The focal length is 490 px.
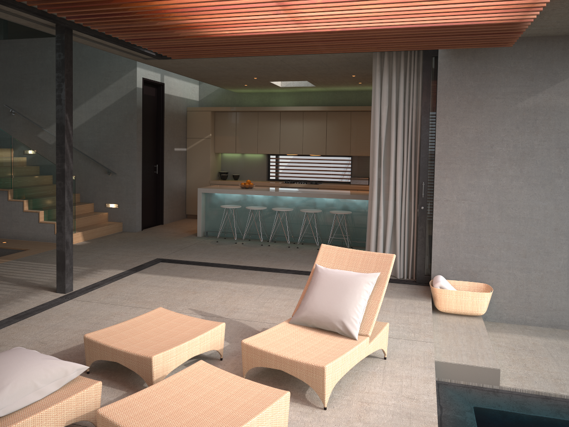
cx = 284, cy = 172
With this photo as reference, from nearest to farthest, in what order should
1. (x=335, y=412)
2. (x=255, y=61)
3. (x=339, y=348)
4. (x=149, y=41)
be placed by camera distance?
1. (x=335, y=412)
2. (x=339, y=348)
3. (x=149, y=41)
4. (x=255, y=61)

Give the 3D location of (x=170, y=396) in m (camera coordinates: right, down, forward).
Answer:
(-0.64, 1.25, 2.74)

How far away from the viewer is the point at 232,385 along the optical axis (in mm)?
2874

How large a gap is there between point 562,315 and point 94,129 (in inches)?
328

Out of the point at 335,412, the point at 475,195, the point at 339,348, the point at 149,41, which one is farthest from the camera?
the point at 475,195

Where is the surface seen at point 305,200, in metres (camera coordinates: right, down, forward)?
(0.37, 0.51, 8.67)

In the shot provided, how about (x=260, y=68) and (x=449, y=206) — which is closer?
(x=449, y=206)

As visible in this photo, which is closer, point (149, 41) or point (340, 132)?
point (149, 41)

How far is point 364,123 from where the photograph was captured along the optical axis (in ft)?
34.2

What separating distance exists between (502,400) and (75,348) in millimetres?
3469

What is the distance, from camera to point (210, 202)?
9169 millimetres

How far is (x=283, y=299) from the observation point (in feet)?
17.8

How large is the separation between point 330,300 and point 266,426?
134 cm

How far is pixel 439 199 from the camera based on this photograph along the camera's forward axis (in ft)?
19.1

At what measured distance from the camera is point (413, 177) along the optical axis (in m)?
6.24

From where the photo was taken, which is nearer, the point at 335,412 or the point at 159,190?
the point at 335,412

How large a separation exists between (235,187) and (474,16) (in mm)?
6036

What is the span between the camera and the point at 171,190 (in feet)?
35.2

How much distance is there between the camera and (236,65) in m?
7.79

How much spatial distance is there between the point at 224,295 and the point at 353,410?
2.66 metres

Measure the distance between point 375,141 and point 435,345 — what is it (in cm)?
270

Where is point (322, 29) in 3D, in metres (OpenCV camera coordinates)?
(0.35, -1.32, 4.54)

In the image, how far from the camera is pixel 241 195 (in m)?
8.99
